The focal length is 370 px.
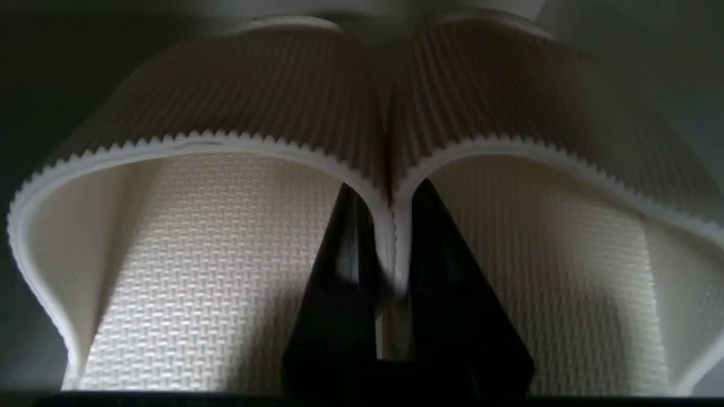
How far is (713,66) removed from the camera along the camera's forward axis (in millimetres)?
235

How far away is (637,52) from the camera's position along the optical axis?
11.49 inches

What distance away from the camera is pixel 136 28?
26.4cm

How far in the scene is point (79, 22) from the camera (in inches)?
10.17

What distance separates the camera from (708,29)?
23.8 cm

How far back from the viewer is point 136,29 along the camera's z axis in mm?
265

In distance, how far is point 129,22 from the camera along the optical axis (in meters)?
0.261

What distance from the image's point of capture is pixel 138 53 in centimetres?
27.5
